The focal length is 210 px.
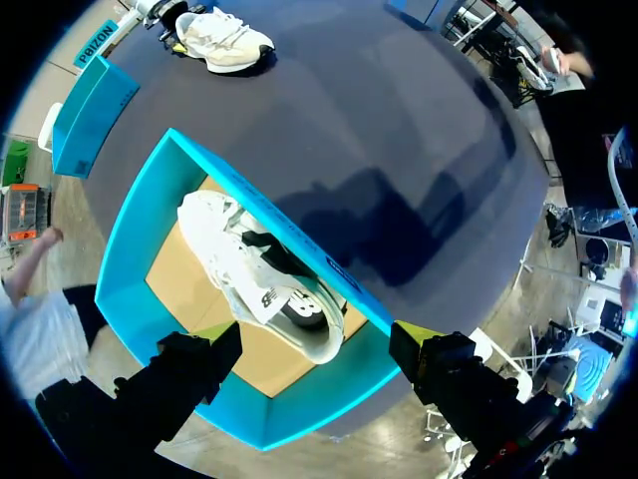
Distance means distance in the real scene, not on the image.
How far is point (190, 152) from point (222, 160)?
0.464 ft

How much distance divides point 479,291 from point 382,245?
0.830 feet

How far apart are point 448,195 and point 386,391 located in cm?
41.0

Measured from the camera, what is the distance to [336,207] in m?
0.314

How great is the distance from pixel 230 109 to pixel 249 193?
0.215 m

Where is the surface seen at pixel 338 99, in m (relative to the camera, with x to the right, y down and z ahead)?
(0.036, -0.246, 0.297)

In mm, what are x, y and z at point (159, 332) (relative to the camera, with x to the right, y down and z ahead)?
(-274, 154, 267)

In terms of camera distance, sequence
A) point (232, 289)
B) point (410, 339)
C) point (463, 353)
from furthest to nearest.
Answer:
point (232, 289), point (410, 339), point (463, 353)

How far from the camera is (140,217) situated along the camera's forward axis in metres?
0.211

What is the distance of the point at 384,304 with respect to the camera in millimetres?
330

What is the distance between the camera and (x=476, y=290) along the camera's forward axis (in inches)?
13.06

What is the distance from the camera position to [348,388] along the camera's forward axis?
229 millimetres

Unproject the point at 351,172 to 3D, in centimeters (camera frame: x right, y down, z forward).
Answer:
(5.2, -11.1, 30.9)

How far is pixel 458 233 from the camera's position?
12.61 inches

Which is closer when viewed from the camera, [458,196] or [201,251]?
[201,251]

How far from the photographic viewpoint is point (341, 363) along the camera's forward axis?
290mm

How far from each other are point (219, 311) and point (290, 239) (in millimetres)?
239

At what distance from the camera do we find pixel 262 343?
0.328 meters

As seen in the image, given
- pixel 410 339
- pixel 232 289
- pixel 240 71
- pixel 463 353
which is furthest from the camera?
pixel 240 71

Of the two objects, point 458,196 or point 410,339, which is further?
point 458,196

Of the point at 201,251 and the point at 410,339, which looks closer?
the point at 410,339

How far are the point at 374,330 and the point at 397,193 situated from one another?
21.8cm

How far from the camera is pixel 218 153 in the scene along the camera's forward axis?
0.995 ft
